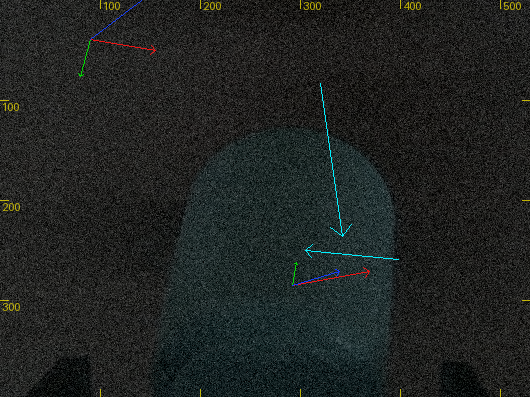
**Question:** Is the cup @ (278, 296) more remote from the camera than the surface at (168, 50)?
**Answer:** No.

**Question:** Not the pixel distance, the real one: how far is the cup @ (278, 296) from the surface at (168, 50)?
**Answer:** About 9.4 cm.

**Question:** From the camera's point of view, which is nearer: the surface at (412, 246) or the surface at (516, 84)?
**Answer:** The surface at (516, 84).

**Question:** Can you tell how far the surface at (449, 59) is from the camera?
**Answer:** About 17.8 cm.

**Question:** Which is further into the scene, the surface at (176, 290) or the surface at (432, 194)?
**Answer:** The surface at (432, 194).

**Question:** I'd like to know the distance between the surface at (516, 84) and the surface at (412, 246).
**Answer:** About 6.7 cm.

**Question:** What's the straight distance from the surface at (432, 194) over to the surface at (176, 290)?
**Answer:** About 9.7 cm.

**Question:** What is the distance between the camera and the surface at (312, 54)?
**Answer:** About 18.2 cm.

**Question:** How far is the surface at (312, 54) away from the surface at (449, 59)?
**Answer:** About 4.3 cm.

